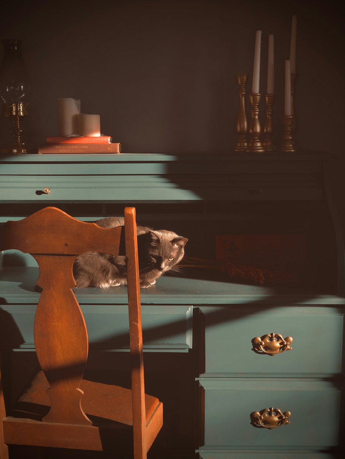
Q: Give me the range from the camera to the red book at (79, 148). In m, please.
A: 1.80
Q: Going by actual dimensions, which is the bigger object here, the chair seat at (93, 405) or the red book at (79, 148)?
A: chair seat
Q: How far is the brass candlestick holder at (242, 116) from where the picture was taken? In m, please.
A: 1.94
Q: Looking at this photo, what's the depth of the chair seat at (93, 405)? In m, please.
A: 1.53
